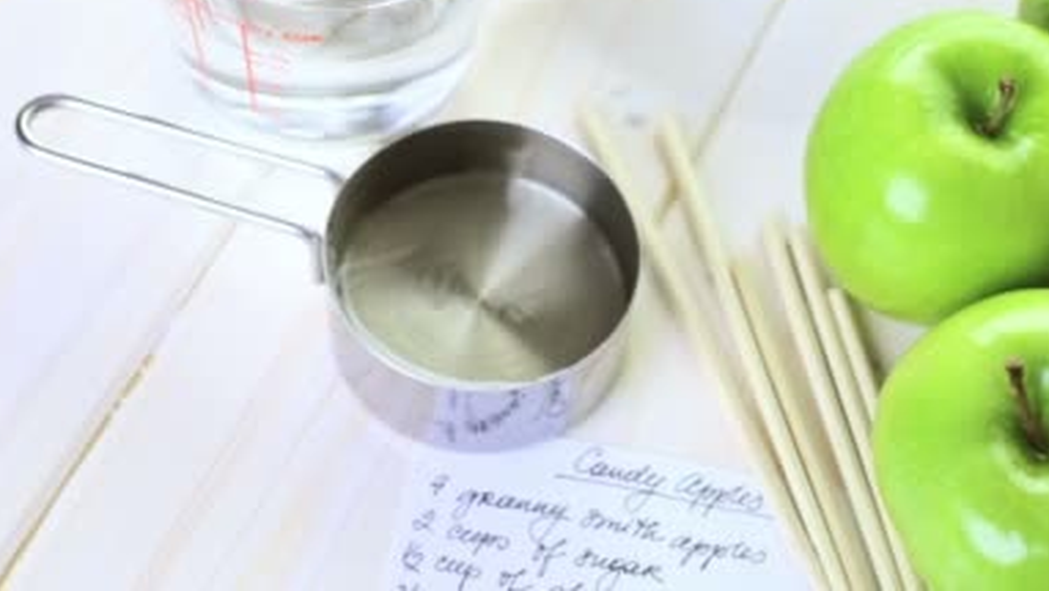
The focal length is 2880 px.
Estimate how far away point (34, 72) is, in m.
0.74
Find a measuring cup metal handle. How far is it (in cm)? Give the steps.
Position in the image: (163, 185)
Opposite edges: (20, 111), (339, 188)
Size in the image = √((339 - 20)² + (188 - 111)²) = 328 px
Physical size ≈ 8.2 cm
Depth = focal length × physical size / size in the image = 2880 × 8.2 / 328 = 72.0 cm
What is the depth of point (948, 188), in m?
0.65
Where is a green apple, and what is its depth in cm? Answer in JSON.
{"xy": [962, 163], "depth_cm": 65.1}
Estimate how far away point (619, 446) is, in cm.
68.4
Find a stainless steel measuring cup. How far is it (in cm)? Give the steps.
Position in the image: (446, 273)
Opposite edges: (34, 103), (616, 339)
Size in the image = √((616 - 34)² + (339 - 103)²) = 628 px
Physical size ≈ 15.3 cm
Depth = focal length × physical size / size in the image = 2880 × 15.3 / 628 = 70.2 cm
